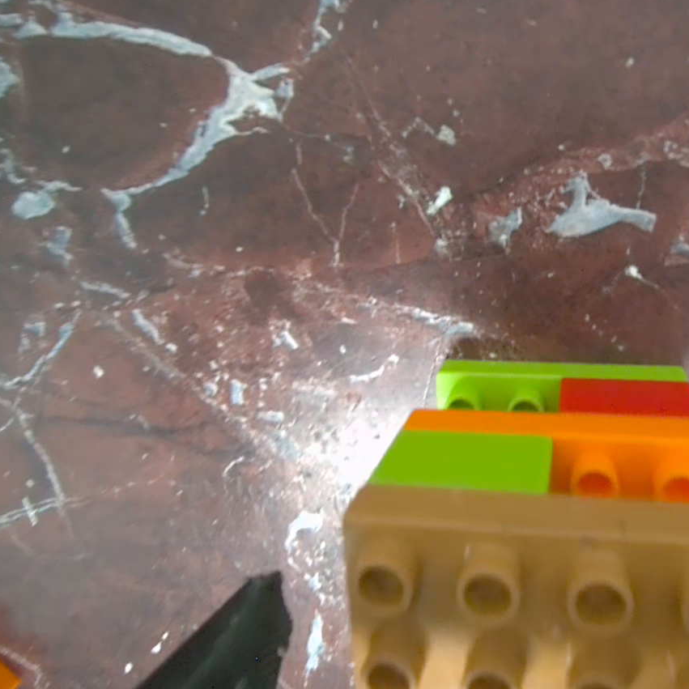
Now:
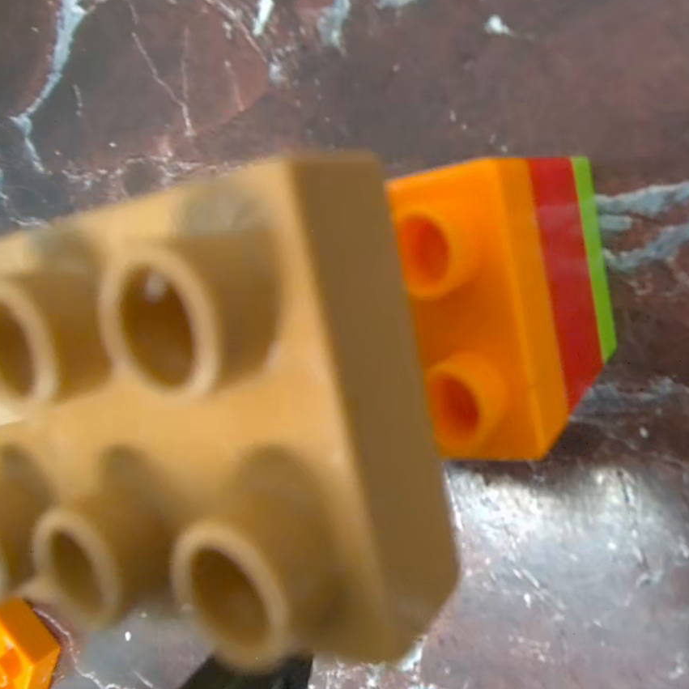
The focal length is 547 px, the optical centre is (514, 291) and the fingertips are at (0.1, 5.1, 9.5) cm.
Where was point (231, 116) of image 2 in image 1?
[386, 264]
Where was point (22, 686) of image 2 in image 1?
out of view
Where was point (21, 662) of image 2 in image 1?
out of view
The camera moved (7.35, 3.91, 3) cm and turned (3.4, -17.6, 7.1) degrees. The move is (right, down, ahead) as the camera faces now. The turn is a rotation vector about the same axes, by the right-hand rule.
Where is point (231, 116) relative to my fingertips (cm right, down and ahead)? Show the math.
In image 1: (386, 264)
Lens distortion: small
Corrected for the turn = (386, 264) rotated by (-3.4, 17.6, -7.1) degrees = (556, 302)
Disparity in x = 556 - 231 = 325 px
Pixels from centre = 556 - 514 = 42 px
Depth = (focal length × move right - pixels from centre × move ahead) / disparity = (547 × 7.35 - 42 × 3) / 325 = (4020.45 - 126) / 325 = 3894.45 / 325 = 12.0 cm
Right of the camera ≈ -6.2 cm
Down from the camera ≈ -3.6 cm
From the fingertips = (right, down, depth) - fingertips = (-6.2, -3.6, 12.0) - (0.1, 5.1, 9.5) = (-6.3, -8.7, 2.5) cm
If I closed now, would that point be between the fingertips? no
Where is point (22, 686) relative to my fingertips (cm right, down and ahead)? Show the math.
In image 1: out of view, so can't triangulate
Estimated depth ≈ 19.9 cm
Right of the camera ≈ -17.9 cm
Down from the camera ≈ 13.5 cm
From the fingertips = (right, down, depth) - fingertips = (-17.9, 13.5, 19.9) - (0.1, 5.1, 9.5) = (-18.0, 8.4, 10.4) cm
If I closed now, would that point be between the fingertips? no
